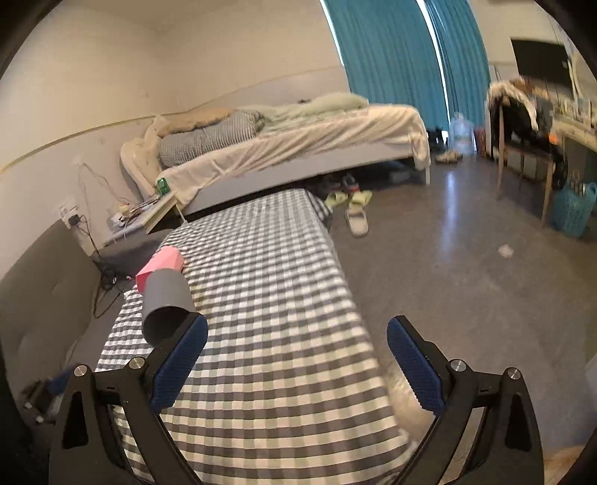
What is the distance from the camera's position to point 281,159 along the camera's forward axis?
142.1cm

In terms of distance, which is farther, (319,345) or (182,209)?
(182,209)

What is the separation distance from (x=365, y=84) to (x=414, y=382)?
3.302 m

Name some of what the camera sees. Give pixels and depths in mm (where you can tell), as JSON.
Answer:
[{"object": "floor", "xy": [466, 260], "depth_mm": 868}, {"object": "pink cup", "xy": [161, 266]}, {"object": "grey cup", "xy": [166, 302], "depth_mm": 214}, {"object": "blue basket", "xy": [573, 212]}, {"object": "chair", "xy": [522, 141]}]

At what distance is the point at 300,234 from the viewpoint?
0.383 meters

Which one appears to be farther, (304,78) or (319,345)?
(304,78)

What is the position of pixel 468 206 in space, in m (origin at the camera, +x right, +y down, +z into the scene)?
(1.126, -0.292, 1.204)

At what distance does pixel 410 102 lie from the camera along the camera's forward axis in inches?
96.78

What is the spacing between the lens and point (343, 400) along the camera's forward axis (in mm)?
156

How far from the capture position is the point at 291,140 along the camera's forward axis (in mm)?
1363

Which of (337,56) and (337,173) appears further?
(337,56)

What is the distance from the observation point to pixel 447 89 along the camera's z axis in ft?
7.370

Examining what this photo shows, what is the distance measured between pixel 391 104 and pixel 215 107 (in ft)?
7.674

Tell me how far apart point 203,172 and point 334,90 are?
2.083 m

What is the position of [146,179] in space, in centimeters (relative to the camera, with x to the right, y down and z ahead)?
(-113.8, -52.8, 138.2)

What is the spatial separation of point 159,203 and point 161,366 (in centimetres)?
143.8

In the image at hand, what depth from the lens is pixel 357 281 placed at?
0.984 meters

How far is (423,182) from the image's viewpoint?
1.609m
